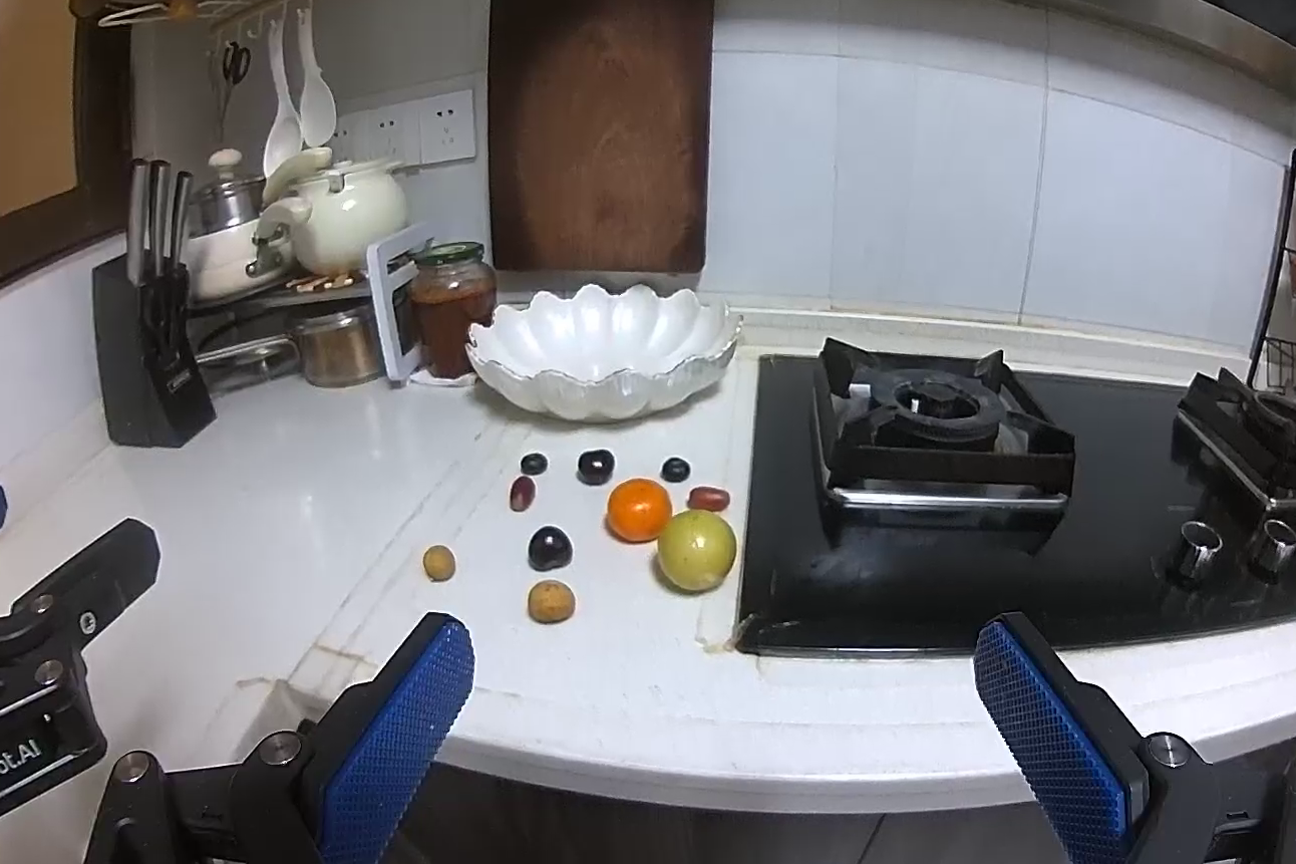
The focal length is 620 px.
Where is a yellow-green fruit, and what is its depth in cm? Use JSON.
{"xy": [696, 551], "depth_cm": 35.6}
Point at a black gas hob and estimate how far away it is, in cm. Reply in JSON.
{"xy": [1047, 486], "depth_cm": 43.8}
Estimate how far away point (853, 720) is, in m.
0.290
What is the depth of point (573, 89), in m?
0.616
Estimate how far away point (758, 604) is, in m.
0.357
